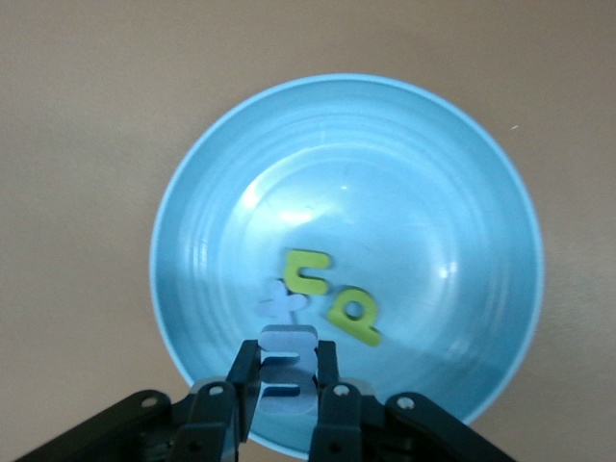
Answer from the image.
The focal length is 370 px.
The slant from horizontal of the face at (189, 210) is 33°.
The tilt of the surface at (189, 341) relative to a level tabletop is 44°.
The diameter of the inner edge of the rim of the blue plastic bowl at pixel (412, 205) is 18.9 cm.
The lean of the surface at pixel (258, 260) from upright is 88°.
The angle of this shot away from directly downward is 4°.
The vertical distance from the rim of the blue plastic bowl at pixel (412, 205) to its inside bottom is 2.1 cm.
